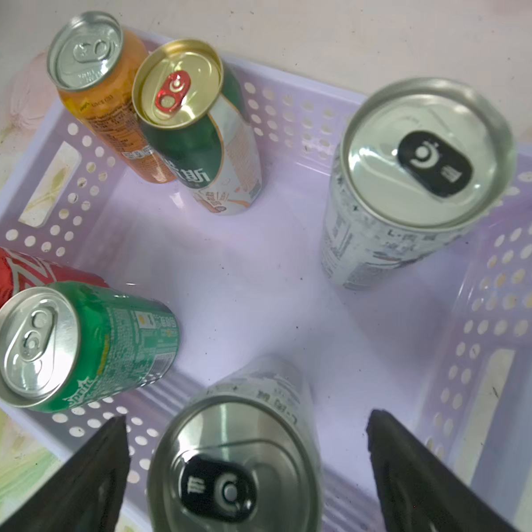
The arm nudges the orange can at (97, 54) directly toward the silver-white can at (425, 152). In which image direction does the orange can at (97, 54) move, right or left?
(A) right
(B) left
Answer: A
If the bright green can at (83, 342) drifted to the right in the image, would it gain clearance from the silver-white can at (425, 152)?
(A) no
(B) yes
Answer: A
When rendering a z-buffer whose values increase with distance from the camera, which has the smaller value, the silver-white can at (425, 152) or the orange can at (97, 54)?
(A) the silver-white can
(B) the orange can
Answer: A
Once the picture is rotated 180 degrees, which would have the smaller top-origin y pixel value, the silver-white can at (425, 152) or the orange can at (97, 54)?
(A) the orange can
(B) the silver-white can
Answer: B
